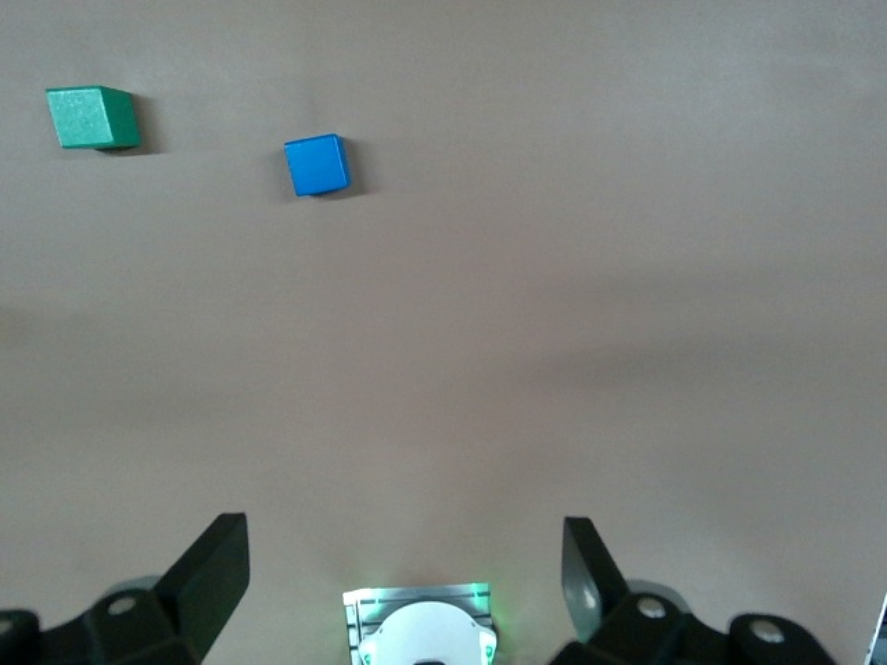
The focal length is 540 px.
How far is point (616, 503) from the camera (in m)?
0.692
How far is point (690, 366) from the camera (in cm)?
63.8
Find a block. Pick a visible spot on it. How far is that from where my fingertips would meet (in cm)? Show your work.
Where the fingertips would meet: pixel (411, 530), depth ≈ 16.4 cm
Block: pixel (93, 117), depth ≈ 47.5 cm
Ahead = object depth − fingertip depth = 47.5 − 16.4 = 31.1 cm
Right of the fingertips ≈ -30.5 cm
Down from the fingertips ≈ -25.5 cm
Distance = √(ahead² + right² + down²) = √(31.1² + (-30.5)² + (-25.5)²) = 50.5 cm
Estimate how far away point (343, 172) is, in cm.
50.5
